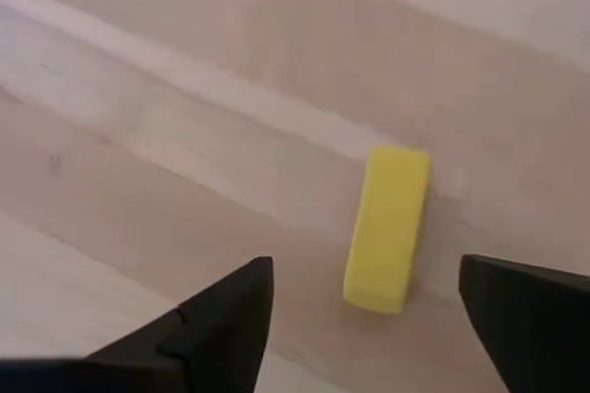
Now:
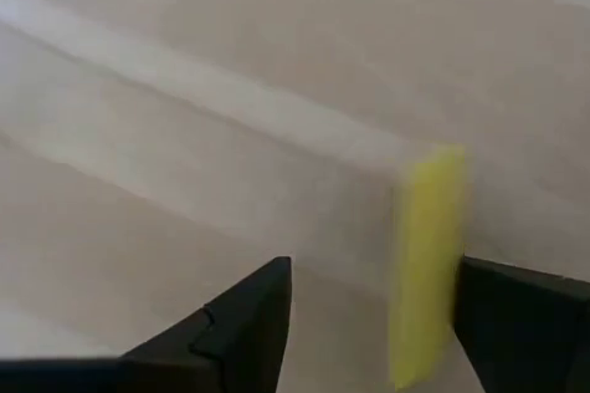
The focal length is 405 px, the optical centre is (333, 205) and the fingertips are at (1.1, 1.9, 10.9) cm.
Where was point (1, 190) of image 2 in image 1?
[98, 178]
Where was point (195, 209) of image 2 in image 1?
[240, 193]
